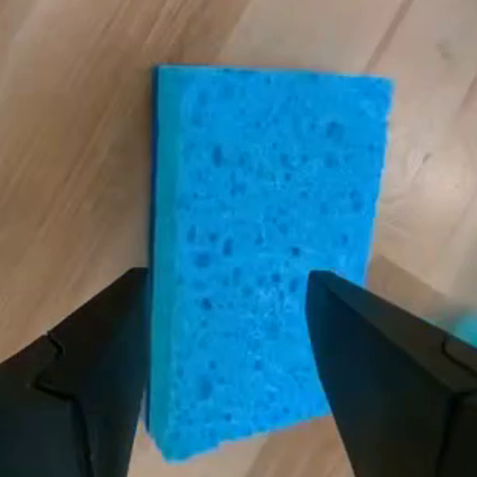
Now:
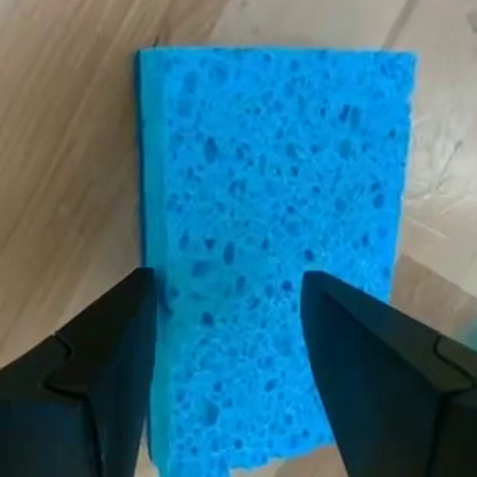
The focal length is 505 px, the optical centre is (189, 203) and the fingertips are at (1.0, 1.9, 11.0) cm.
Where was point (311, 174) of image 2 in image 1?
[300, 181]
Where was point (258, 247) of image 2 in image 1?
[253, 243]
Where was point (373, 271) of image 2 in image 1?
[350, 267]
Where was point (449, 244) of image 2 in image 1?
[417, 245]
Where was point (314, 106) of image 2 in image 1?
[306, 122]
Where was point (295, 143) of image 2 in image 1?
[288, 153]
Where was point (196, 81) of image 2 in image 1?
[207, 97]
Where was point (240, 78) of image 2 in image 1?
[244, 95]
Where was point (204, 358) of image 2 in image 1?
[202, 338]
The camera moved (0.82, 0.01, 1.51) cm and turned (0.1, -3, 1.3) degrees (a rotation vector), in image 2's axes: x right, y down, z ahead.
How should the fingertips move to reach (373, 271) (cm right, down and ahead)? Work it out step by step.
Match in image 1: (350, 267)
Lens distortion: small
With the camera's turn undone = (350, 267) rotated by (-0.1, 3, -1.3) degrees = (381, 265)
Parallax in x = 381 − 373 = 8 px, too small to triangulate
Depth ≈ 11.7 cm
Right of the camera = (x − centre x) × depth / focal length = (373 − 189) × 11.7 / 505 = 4.3 cm
Down from the camera = (y − centre y) × depth / focal length = (271 − 203) × 11.7 / 505 = 1.6 cm
From the fingertips = (right, down, depth) − fingertips = (4.3, 1.6, 11.7) − (1.0, 1.9, 11.0) = (3.3, -0.3, 0.7) cm
Would closing now pinch that exact spot? maybe
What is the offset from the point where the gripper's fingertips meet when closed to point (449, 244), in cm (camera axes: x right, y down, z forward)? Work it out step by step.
Match in image 1: (417, 245)
Lens distortion: small
With the camera's turn undone = (417, 245) rotated by (-0.1, 3, -1.3) degrees = (451, 241)
Parallax in y = 241 − 244 = -3 px, too small to triangulate
Depth ≈ 15.7 cm
Right of the camera = (x − centre x) × depth / focal length = (449 − 189) × 15.7 / 505 = 8.1 cm
Down from the camera = (y − centre y) × depth / focal length = (244 − 203) × 15.7 / 505 = 1.3 cm
From the fingertips = (right, down, depth) − fingertips = (8.1, 1.3, 15.7) − (1.0, 1.9, 11.0) = (7.1, -0.6, 4.7) cm
Would closing now pinch that exact spot? no
